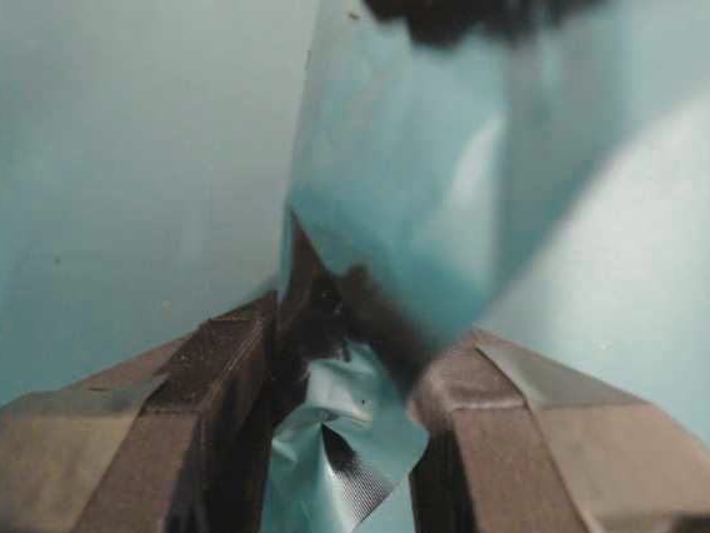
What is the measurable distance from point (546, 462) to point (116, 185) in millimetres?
113

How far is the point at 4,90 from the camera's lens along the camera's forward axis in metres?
0.161

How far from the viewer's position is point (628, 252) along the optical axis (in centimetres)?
16.3

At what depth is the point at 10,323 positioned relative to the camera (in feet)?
0.495

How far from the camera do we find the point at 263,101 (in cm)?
16.6

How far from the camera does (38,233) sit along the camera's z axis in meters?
0.155

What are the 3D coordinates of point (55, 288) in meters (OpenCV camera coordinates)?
(-0.058, 0.004, 0.153)

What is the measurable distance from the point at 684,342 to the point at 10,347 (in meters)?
0.132

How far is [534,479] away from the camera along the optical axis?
0.070m

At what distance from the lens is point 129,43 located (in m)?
0.164

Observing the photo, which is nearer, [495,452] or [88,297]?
[495,452]

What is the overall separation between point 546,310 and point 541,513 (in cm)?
10.5

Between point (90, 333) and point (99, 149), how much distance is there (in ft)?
0.122

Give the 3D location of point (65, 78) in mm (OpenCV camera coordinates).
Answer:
(-59, -38, 162)

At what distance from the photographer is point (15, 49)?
163mm

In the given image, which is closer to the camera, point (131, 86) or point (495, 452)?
point (495, 452)

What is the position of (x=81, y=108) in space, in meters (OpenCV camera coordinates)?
(-0.055, -0.032, 0.161)

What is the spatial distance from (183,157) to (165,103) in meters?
0.012

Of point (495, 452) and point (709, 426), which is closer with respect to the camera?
point (495, 452)

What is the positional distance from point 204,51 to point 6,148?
0.044 meters

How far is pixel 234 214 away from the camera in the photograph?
0.160 meters
